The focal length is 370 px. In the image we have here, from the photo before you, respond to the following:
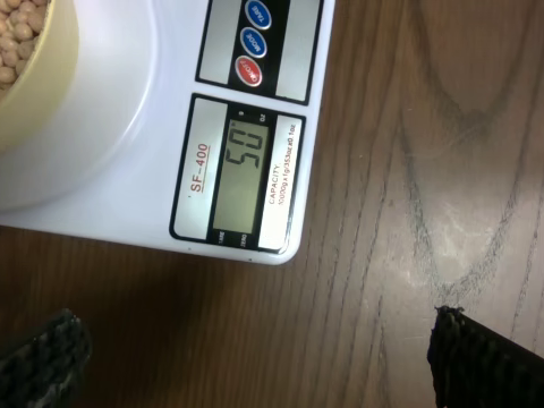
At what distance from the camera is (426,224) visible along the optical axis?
20.4cm

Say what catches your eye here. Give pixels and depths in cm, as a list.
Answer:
- bowl (35,93): 11.5 cm
- scale (128,147): 15.9 cm

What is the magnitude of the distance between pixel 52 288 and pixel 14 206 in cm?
5.7

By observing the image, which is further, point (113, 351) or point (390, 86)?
point (390, 86)

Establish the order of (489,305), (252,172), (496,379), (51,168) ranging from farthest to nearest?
(489,305)
(252,172)
(51,168)
(496,379)

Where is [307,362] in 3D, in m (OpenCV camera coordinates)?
(0.018, 0.082, 0.191)

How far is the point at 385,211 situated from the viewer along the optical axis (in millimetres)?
202

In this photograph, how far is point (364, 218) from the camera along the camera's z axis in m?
0.20

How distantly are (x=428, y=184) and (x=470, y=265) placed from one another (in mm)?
50

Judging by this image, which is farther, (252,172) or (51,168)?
(252,172)

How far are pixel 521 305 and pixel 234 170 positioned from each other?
175 mm

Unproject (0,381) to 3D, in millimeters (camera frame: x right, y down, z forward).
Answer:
(-50, 33, 66)

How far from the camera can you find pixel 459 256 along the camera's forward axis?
0.20 m

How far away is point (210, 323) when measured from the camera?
187 mm

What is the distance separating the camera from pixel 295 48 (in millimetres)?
184

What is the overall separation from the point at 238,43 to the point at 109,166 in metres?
0.08

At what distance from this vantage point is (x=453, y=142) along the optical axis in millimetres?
209

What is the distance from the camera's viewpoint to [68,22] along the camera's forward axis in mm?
126
